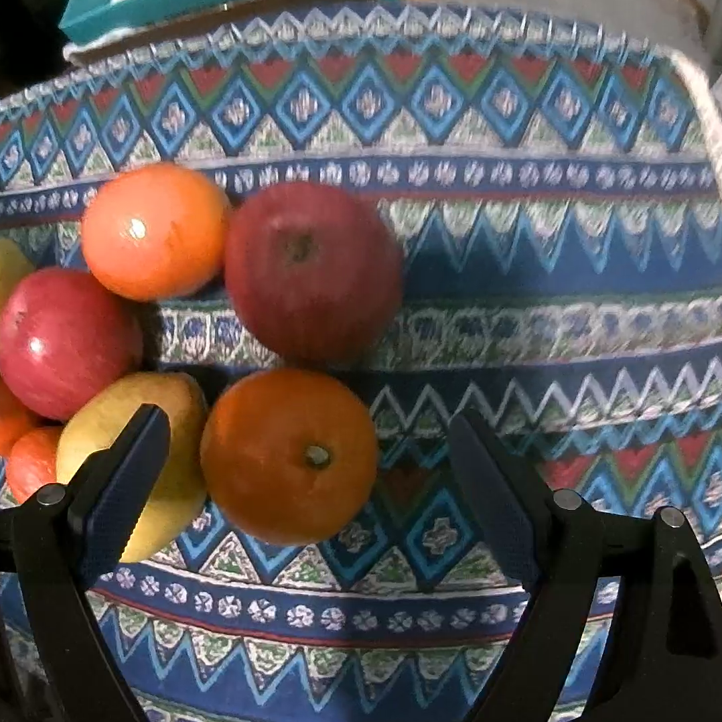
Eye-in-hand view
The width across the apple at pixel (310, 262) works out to 6.2 centimeters.
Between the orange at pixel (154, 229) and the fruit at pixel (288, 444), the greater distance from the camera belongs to the orange.
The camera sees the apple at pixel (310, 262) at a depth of 13.1 centimeters.
